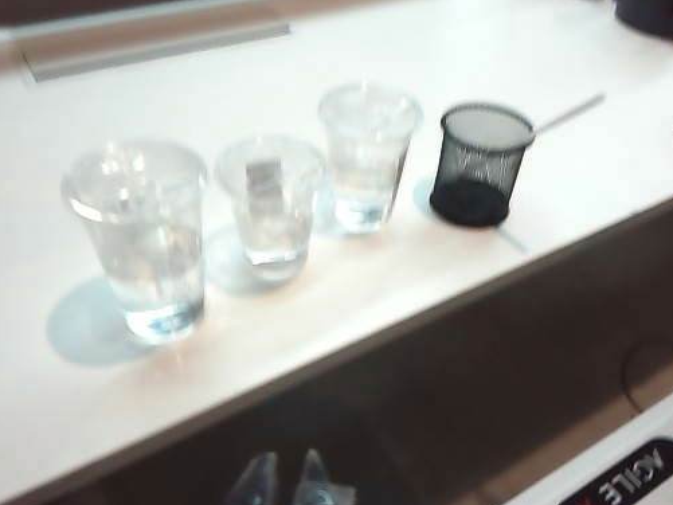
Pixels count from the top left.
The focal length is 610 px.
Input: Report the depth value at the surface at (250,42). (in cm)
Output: 90.8
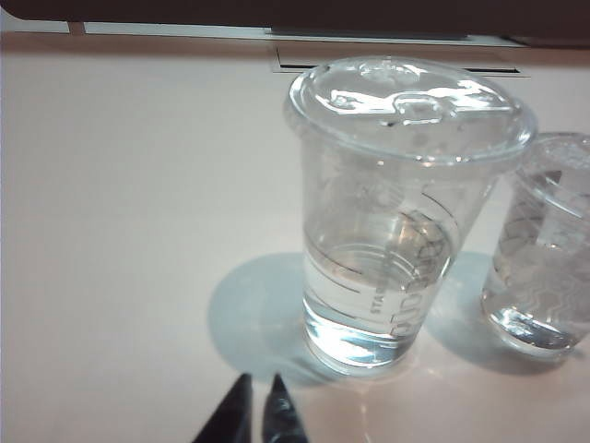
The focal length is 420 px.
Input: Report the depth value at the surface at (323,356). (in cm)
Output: 23.3
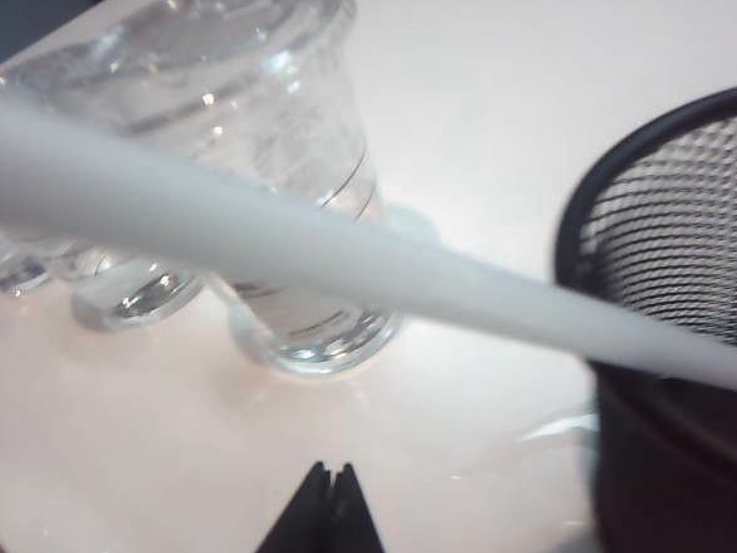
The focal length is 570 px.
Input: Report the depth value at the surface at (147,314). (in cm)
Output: 28.1
